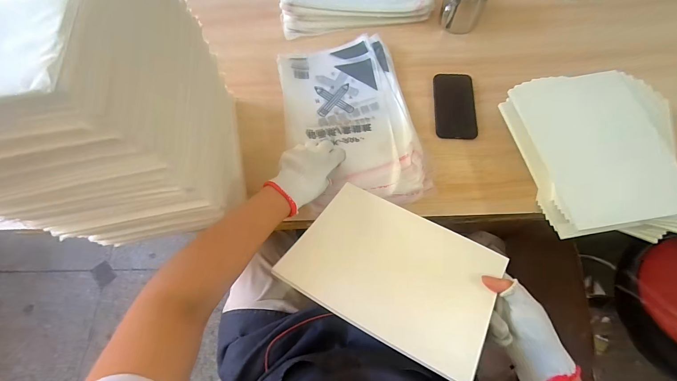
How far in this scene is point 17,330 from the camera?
3.938 feet

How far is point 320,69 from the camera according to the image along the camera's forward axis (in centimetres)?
62.3

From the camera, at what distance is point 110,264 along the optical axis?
4.532ft

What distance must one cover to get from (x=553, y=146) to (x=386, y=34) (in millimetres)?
429

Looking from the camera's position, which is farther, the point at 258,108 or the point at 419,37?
the point at 419,37

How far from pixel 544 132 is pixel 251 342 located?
1.932 feet

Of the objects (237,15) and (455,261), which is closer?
(455,261)

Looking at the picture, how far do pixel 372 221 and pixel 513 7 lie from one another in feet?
2.226

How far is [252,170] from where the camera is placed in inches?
21.22

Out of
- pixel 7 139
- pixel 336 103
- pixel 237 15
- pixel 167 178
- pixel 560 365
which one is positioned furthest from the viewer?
pixel 237 15

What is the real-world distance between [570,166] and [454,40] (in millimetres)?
375

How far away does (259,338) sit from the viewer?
50.1cm

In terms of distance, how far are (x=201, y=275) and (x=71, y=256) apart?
1.372m

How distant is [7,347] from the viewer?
1.186 metres

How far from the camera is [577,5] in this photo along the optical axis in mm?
675

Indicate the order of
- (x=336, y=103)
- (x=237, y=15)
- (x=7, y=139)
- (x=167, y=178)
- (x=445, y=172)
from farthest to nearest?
(x=237, y=15), (x=336, y=103), (x=445, y=172), (x=167, y=178), (x=7, y=139)

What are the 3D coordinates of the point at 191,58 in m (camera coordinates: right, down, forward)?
(-0.186, -0.166, 0.381)

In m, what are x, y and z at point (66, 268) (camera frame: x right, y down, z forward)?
(-1.130, 0.323, 1.255)

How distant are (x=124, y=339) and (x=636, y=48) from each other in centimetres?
98.7

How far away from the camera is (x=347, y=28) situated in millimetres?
667

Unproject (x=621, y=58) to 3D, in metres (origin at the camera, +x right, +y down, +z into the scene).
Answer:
(0.585, -0.272, 0.624)

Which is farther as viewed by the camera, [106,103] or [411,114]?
[411,114]

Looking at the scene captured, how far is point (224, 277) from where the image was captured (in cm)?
35.8
